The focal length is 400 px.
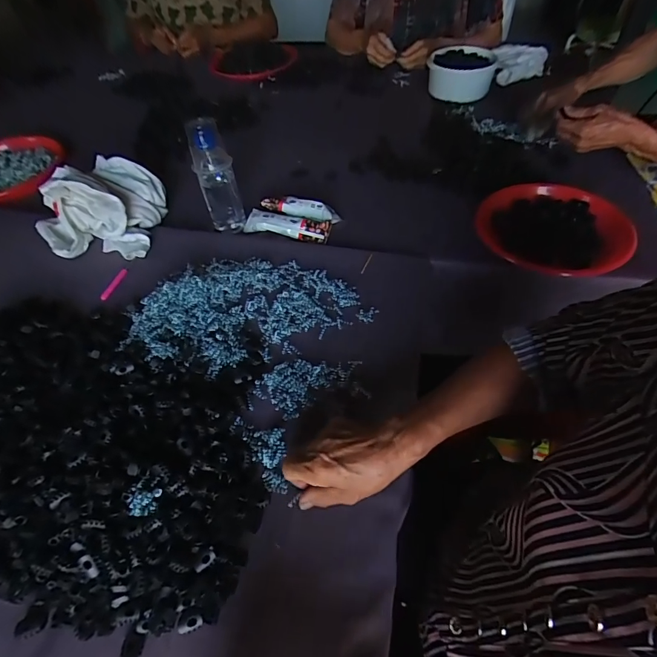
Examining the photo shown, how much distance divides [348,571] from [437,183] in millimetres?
696

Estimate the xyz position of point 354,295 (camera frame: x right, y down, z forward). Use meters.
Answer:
(0.038, -0.048, 0.589)

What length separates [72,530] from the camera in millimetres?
366

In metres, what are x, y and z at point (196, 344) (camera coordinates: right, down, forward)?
(-0.178, 0.022, 0.545)

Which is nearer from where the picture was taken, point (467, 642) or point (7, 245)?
point (467, 642)

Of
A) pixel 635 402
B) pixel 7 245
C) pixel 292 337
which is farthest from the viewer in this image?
pixel 7 245

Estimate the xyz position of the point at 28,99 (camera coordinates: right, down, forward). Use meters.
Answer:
(-0.940, -0.716, 1.263)

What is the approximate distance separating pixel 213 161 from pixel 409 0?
0.840 m

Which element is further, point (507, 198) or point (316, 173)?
point (316, 173)

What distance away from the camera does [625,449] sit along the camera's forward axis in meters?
0.237

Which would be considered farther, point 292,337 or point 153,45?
point 153,45

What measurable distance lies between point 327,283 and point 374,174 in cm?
33.5

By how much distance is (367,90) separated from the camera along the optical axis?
123.3 centimetres

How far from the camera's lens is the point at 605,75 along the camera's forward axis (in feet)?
2.541

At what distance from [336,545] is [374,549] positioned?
3.8 cm

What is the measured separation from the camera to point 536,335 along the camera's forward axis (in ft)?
1.304

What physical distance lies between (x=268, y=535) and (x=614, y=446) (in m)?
0.306

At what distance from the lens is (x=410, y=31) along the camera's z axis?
1.191 metres

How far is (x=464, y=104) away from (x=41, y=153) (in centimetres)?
98.7

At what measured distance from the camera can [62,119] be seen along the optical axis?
3.979ft

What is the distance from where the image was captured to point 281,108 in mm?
1156

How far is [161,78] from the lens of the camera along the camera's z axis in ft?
3.315

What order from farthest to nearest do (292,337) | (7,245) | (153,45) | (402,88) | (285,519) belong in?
(153,45) > (402,88) > (7,245) > (292,337) > (285,519)
